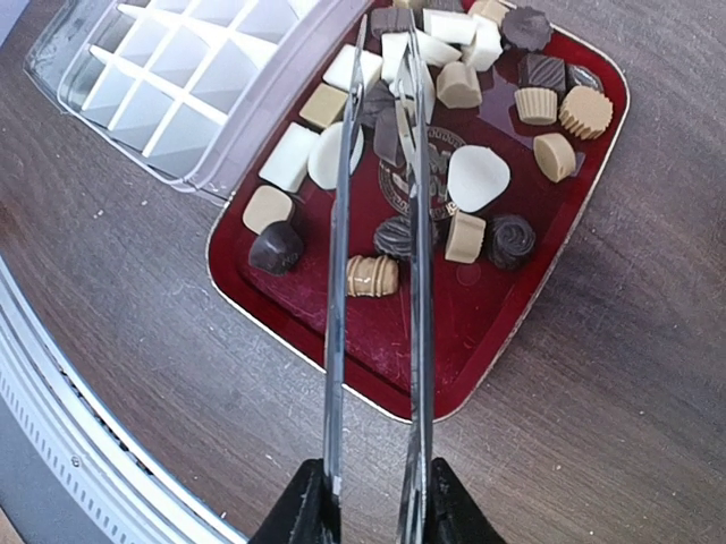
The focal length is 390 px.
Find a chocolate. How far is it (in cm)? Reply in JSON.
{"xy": [278, 248], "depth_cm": 18.9}
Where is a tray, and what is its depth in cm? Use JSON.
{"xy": [482, 303], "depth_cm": 19.8}
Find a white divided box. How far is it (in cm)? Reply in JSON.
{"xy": [177, 61], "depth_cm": 20.4}
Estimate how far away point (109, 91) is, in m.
0.21
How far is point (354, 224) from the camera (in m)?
0.21
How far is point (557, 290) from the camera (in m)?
0.19
